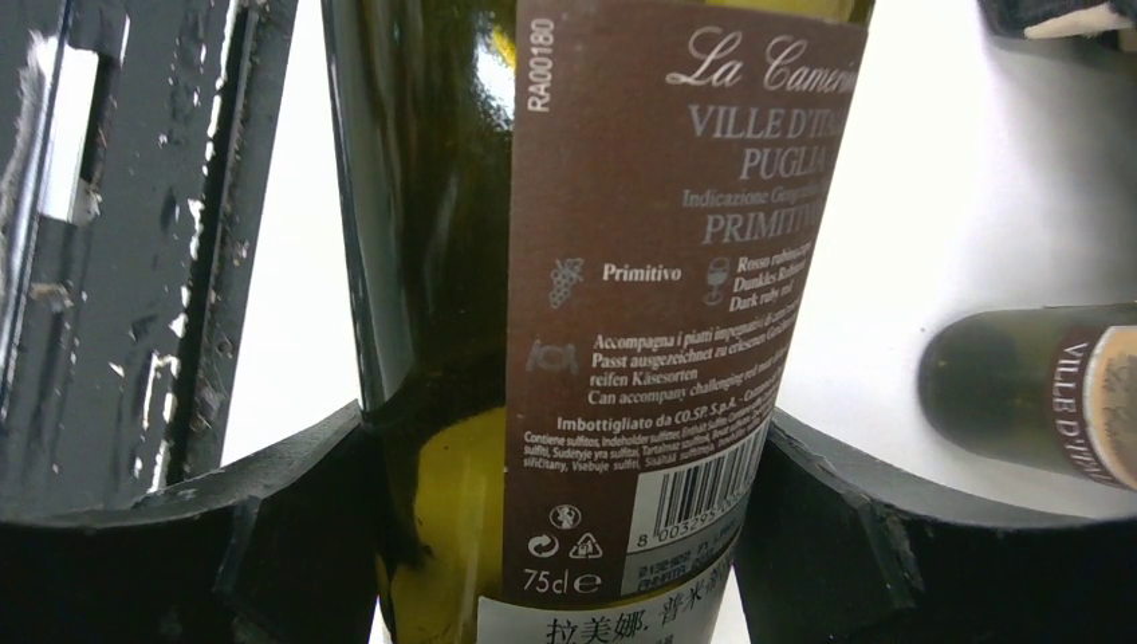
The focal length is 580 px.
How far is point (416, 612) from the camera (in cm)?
9.5
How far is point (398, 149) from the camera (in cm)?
6.5
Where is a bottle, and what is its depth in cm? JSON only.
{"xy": [598, 188], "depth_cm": 5.9}
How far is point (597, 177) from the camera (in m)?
0.058
